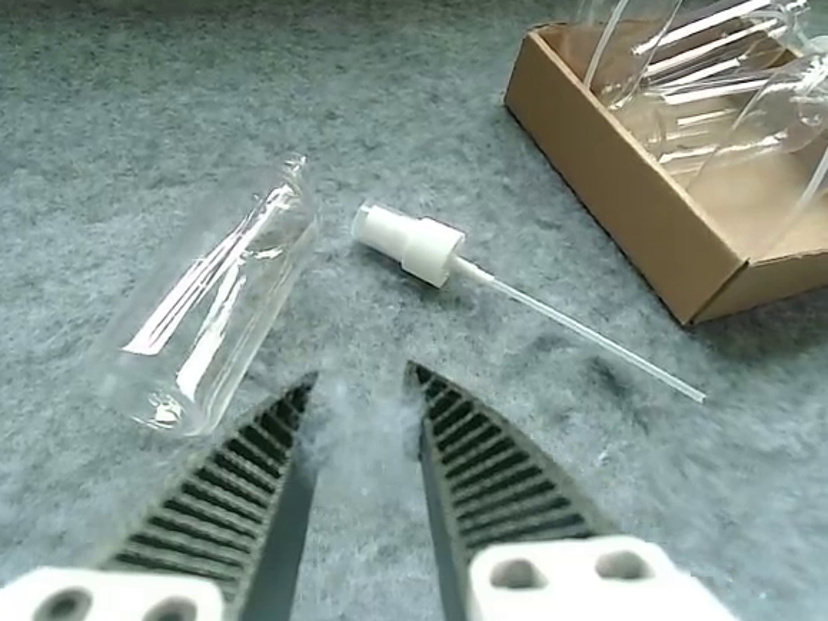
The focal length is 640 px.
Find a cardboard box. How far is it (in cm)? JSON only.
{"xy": [700, 272], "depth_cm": 24.6}
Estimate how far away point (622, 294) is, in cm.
26.7
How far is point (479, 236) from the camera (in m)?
0.274
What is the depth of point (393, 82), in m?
0.334
